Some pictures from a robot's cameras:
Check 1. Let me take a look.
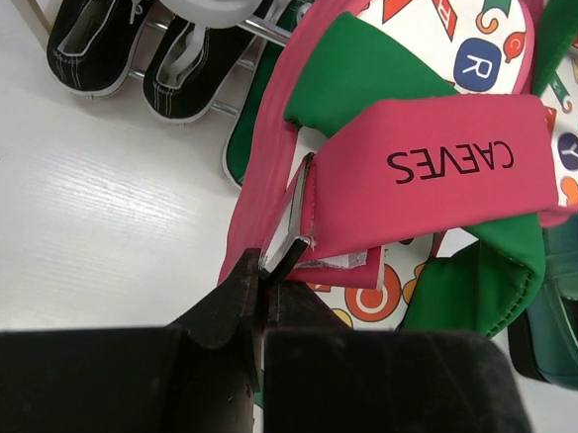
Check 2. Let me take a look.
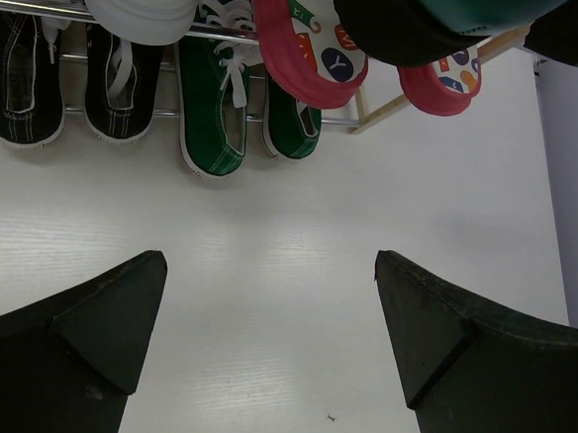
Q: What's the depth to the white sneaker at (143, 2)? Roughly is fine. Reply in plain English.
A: It's 225 mm away.
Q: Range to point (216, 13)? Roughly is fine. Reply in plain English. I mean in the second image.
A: That's 396 mm.
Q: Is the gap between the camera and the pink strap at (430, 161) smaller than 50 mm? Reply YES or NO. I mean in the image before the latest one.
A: NO
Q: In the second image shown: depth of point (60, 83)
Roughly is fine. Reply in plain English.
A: 388 mm from the camera.
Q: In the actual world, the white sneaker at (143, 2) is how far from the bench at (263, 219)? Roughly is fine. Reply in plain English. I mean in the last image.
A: Roughly 296 mm in a straight line.
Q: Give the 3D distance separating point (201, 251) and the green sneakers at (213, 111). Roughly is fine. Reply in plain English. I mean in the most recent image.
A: Roughly 159 mm in a straight line.
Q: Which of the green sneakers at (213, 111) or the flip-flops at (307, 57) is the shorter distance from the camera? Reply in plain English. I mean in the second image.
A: Closer: the flip-flops
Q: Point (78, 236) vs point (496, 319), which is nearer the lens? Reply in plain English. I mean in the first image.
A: That would be point (496, 319).
